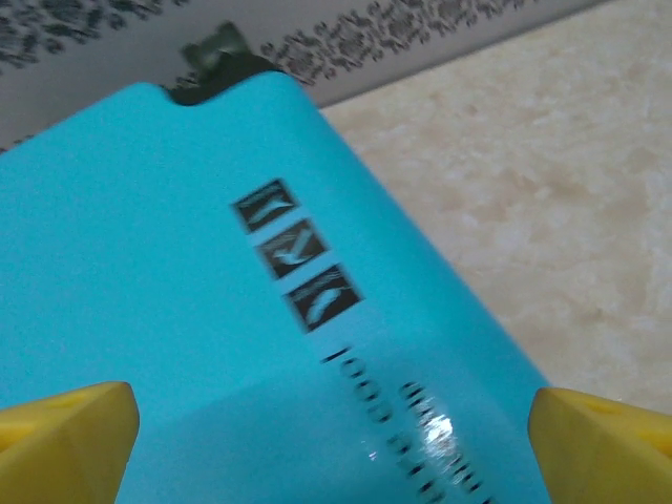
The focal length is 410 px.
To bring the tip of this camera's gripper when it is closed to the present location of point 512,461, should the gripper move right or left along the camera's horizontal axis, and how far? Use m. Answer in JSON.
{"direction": "right", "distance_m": 0.062}

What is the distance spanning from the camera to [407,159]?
460 mm

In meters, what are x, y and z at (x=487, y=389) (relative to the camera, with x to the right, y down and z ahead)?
(0.058, 0.049, 0.151)

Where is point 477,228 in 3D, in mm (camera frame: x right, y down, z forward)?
(147, -27, 410)

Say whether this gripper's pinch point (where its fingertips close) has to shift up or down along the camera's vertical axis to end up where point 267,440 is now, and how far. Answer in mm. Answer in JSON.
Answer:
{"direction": "down", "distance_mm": 36}

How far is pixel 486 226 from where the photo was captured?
0.41 metres

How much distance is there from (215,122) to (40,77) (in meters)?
0.27

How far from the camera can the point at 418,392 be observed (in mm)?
154

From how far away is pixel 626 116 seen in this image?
43.8cm

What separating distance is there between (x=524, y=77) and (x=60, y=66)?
49.1 cm

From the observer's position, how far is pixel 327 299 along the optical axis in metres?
0.17

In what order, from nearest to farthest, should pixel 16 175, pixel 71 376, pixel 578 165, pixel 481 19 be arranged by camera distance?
pixel 71 376
pixel 16 175
pixel 578 165
pixel 481 19

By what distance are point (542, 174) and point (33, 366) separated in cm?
44.8

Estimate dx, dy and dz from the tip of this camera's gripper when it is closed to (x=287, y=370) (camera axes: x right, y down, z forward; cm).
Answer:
(-1.8, 1.2, 7.1)

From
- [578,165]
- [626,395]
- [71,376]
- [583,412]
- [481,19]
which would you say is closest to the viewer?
[583,412]

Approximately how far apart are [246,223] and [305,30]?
31.7cm

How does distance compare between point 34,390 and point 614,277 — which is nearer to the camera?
point 34,390

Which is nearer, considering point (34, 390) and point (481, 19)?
point (34, 390)

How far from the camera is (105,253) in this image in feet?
0.66

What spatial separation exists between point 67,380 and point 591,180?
46.4 cm

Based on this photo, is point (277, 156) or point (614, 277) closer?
point (277, 156)

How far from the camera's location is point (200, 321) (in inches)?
7.06

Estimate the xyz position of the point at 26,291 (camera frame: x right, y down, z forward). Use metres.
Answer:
(-0.148, 0.018, 0.200)

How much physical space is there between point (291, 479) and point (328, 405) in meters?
0.03

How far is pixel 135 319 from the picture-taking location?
18.4 cm

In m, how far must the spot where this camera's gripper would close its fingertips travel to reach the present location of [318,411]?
0.07

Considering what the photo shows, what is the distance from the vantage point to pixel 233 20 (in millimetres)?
394
